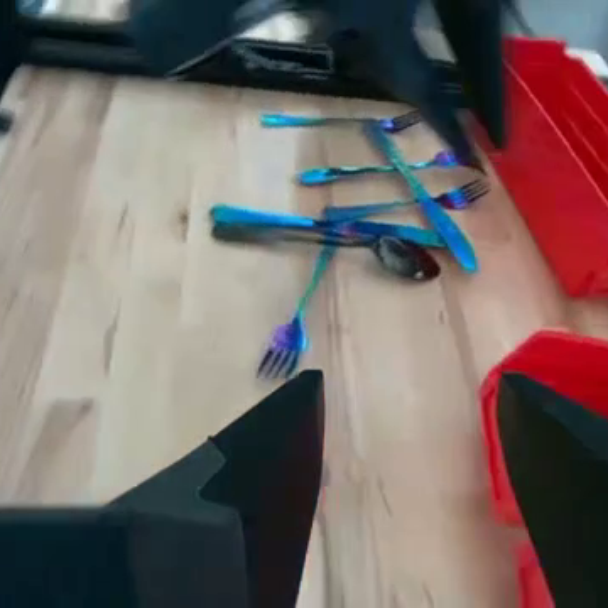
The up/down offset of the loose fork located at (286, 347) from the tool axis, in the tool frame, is 0.12 meters down.
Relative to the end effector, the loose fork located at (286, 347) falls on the left.
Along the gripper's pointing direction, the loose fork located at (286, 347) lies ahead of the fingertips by 0.29 meters.
